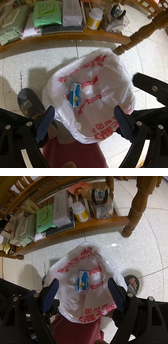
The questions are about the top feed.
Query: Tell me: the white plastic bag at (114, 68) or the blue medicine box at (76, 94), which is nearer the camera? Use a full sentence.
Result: Of the white plastic bag at (114, 68) and the blue medicine box at (76, 94), the shallower in depth is the white plastic bag.
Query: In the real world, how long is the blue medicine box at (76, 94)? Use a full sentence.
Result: End to end, the blue medicine box at (76, 94) spans about 0.109 metres.
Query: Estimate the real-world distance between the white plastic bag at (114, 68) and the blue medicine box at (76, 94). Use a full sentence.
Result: A straight line from the white plastic bag at (114, 68) to the blue medicine box at (76, 94) would be 0.207 metres long.
